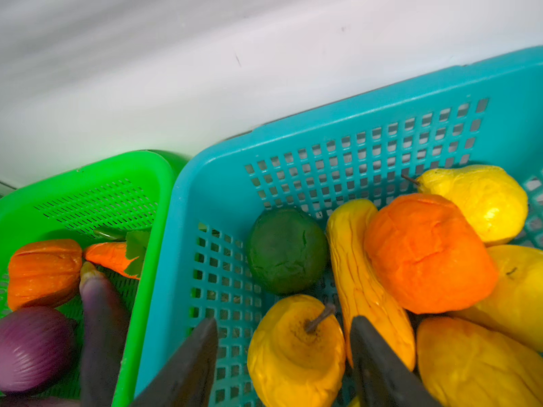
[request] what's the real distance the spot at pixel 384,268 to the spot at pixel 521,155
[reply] The distance is about 0.124 m.
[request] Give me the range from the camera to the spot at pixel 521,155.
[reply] Roughly 0.149 m.
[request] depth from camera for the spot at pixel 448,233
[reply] The camera is 0.122 m from the spot at pixel 448,233.
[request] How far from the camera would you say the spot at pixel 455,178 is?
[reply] It's roughly 0.154 m from the lens.
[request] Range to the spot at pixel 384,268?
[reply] It's 0.134 m away.
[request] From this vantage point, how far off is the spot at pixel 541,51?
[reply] The depth is 0.119 m.
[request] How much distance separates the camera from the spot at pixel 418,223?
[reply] I'd say 0.129 m.
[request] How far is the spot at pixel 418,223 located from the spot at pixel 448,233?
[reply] About 0.015 m, straight-line.
